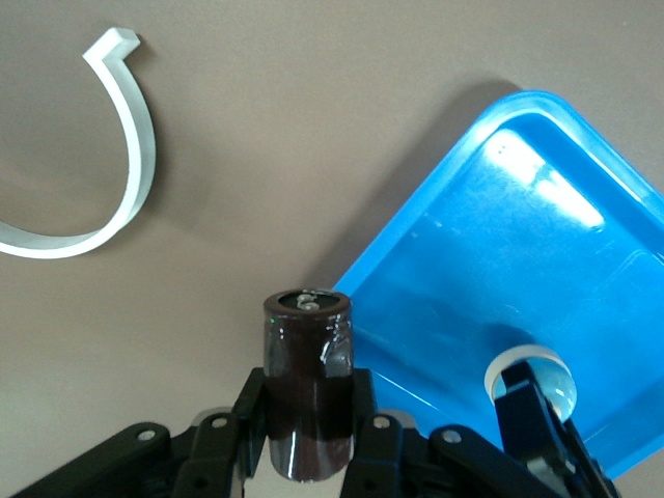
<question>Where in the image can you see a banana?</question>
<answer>Not in this picture</answer>
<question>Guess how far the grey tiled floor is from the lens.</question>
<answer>Grey tiled floor not visible</answer>
<question>I need the actual distance from point (509,468) to point (350,366), not the on-screen one.</question>
<answer>0.054 m</answer>
<question>depth of the electrolytic capacitor</question>
<answer>0.125 m</answer>
